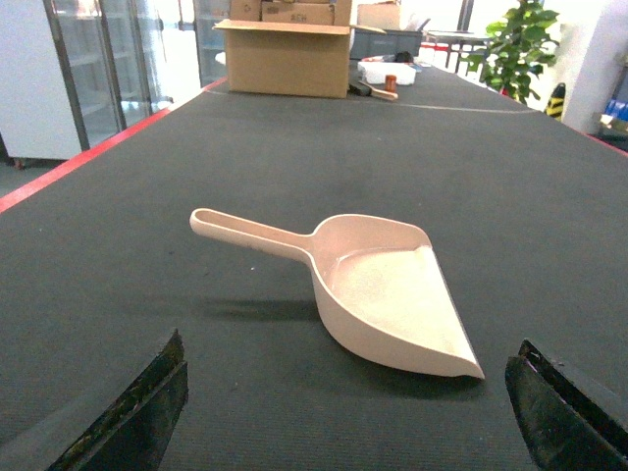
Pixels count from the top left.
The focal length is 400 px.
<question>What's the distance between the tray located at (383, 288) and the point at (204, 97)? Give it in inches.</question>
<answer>48.8 inches.</answer>
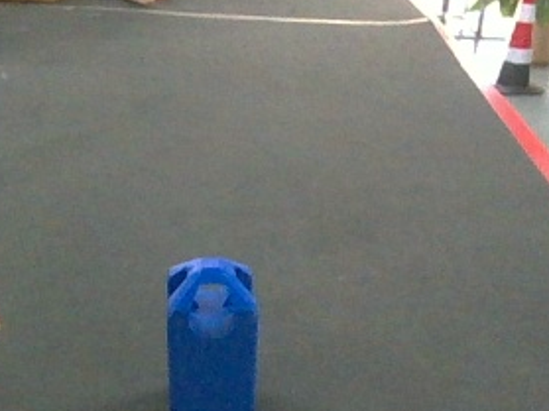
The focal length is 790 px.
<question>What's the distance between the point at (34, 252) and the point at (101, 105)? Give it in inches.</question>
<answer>15.5 inches.</answer>
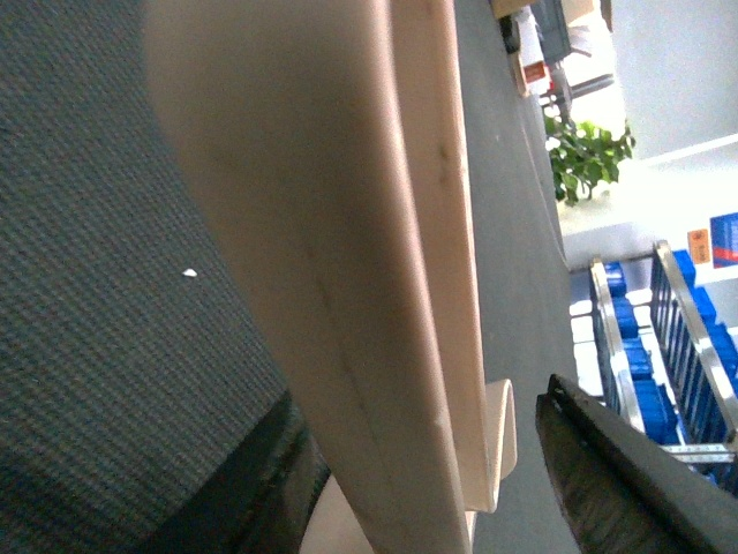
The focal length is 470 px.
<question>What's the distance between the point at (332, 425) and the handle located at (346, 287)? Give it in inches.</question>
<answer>1.0 inches.</answer>
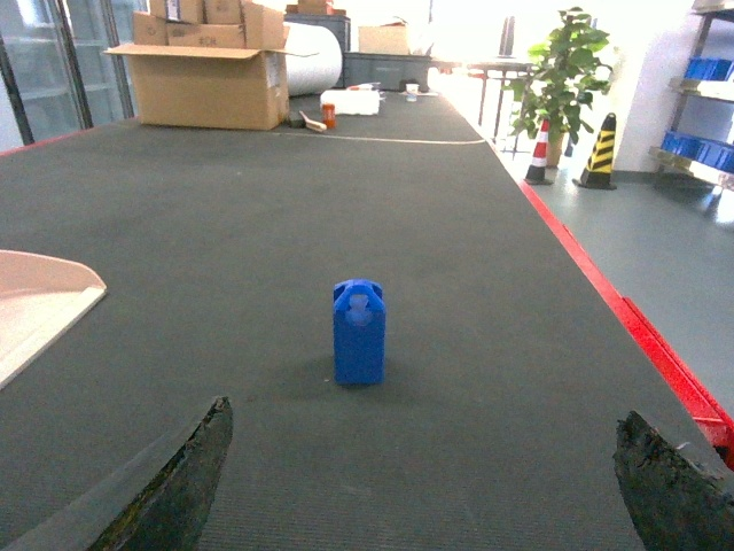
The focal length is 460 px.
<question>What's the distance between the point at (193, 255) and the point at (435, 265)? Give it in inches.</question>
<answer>13.6 inches.</answer>
